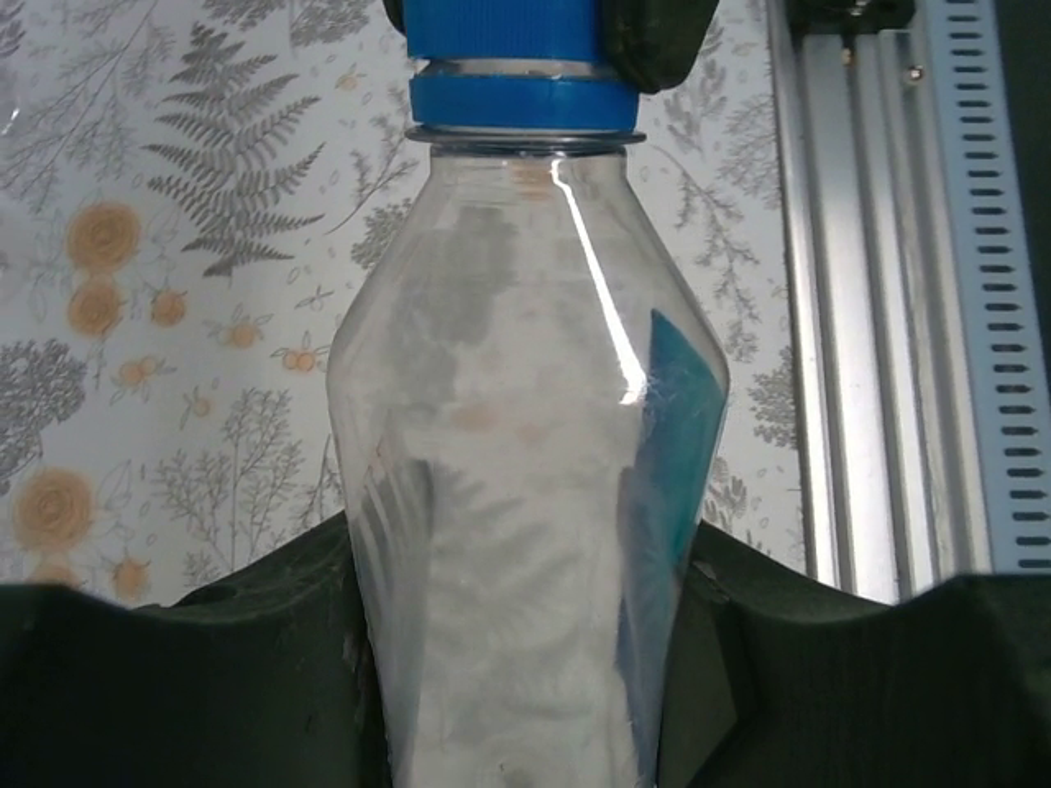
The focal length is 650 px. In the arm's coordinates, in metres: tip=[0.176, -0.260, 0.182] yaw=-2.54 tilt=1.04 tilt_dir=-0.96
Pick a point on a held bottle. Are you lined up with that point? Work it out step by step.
Held bottle: at (526, 427)
Going straight down, the gripper lands at: (524, 476)
Error right in the picture ≈ 0.001 m
Error up in the picture ≈ 0.002 m
Picture right, in the arm's axes = (cos(yaw), sin(yaw)) = (cos(-2.54), sin(-2.54)) = (-0.824, -0.566)
Picture up, in the arm's axes = (-sin(yaw), cos(yaw)) = (0.566, -0.824)
Move = error right × picture right + error up × picture up = 0.001 × (-0.824, -0.566) + 0.002 × (0.566, -0.824) = (0.000, -0.002) m
New position = tip + move = (0.176, -0.260) + (0.000, -0.002) = (0.176, -0.262) m
Distance to move = √(0.000² + (-0.002)²) = 0.002 m
Lined up (within 0.02 m)? 0.002 < 0.02, so yes
